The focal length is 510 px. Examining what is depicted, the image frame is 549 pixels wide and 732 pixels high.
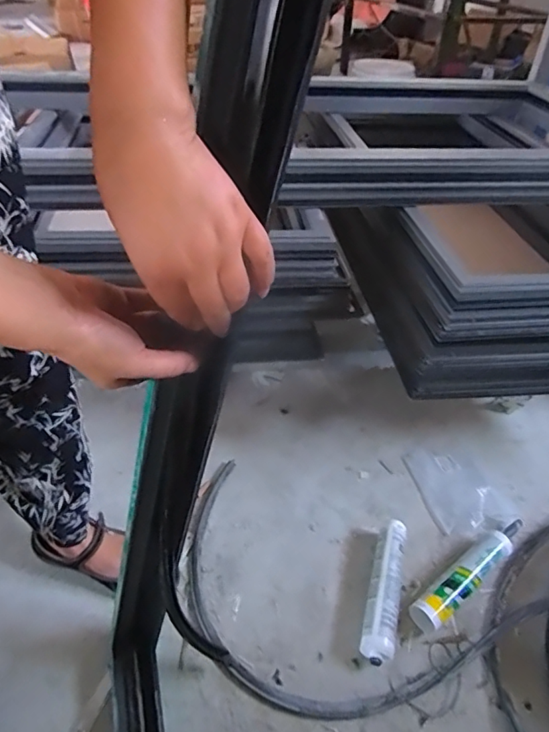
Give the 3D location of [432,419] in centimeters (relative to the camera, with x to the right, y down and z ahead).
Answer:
(35.6, 12.2, 115.5)

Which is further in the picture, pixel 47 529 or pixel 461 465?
pixel 461 465

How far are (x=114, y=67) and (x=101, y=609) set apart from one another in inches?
31.38

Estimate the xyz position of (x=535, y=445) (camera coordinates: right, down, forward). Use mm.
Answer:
(572, 174, 1119)

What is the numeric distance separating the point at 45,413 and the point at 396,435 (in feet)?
2.411

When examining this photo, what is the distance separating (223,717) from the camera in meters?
0.709

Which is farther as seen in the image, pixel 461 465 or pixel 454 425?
pixel 454 425

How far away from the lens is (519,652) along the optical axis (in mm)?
779

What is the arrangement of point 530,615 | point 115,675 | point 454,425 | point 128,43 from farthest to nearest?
point 454,425
point 530,615
point 115,675
point 128,43

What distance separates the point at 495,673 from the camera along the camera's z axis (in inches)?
29.82

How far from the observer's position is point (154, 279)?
32.3 cm

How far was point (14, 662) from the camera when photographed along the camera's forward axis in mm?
752

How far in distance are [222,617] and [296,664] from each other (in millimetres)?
134

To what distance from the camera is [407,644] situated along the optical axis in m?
0.795

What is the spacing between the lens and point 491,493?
99.2 cm

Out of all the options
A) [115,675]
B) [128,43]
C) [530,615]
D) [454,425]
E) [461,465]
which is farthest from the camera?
[454,425]

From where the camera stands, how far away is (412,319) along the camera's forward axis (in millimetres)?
856

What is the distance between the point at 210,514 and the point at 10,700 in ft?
1.287

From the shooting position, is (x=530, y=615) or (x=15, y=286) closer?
(x=15, y=286)

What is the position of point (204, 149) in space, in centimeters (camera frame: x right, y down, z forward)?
(-4.3, -13.3, 31.3)

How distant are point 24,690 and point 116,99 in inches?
31.34

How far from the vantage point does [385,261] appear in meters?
0.973

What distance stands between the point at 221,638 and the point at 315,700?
0.160 m
